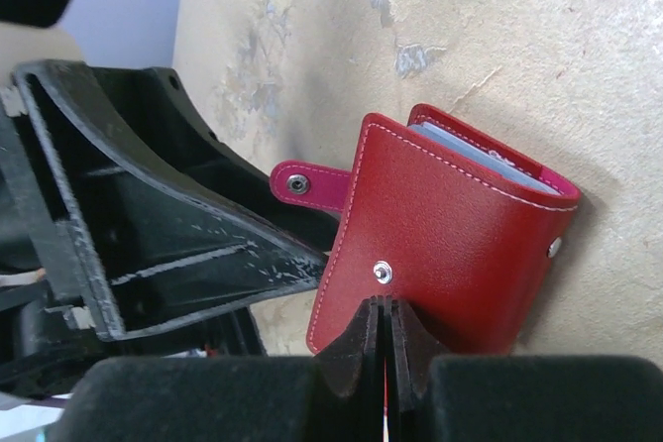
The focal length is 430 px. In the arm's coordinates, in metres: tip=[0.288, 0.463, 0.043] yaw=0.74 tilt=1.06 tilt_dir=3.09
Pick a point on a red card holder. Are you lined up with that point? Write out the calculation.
Red card holder: at (447, 241)
Spot straight below the gripper: (394, 284)
Error right in the image ≈ 0.021 m
Error up in the image ≈ 0.019 m
Image right, in the arm's axes = (cos(yaw), sin(yaw)) = (cos(0.74), sin(0.74)) = (0.738, 0.674)
Image up, in the arm's axes = (-sin(yaw), cos(yaw)) = (-0.674, 0.738)
Move = error right × image right + error up × image up = 0.021 × (0.738, 0.674) + 0.019 × (-0.674, 0.738) = (0.003, 0.028) m
New position = tip + move = (0.288, 0.463) + (0.003, 0.028) = (0.291, 0.491) m
Distance to move = √(0.003² + 0.028²) = 0.028 m
Lined up (within 0.02 m)? 0.028 ≥ 0.02, so no
